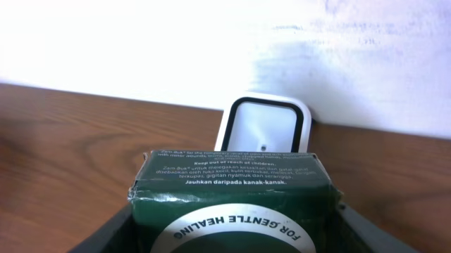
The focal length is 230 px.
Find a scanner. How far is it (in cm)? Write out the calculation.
Pixel: (266, 130)
Edges: (221, 121), (311, 123)
Size in pixels = √((311 − 221)² + (123 − 121)²) = 90 px
True size ≈ 8.2 cm
Depth = focal length × true size ÷ size in pixels = 230 × 8.2 ÷ 90 = 21.0 cm
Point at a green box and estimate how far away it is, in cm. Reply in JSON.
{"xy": [233, 200], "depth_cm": 6.5}
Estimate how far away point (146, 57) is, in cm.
28.4
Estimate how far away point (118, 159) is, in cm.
31.2
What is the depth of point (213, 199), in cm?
6.5
